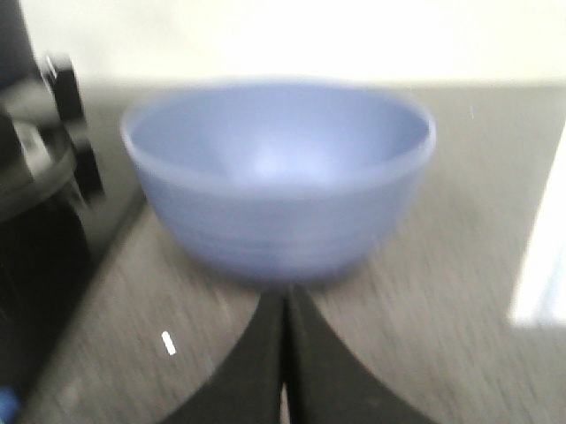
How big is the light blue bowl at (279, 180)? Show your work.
Real size ~ 12.0 cm
Opposite edges: (141, 182), (416, 182)
Size in pixels = 416 - 141 = 275 px
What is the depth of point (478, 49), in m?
0.554
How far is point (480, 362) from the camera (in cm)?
18.4
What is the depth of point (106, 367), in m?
0.179
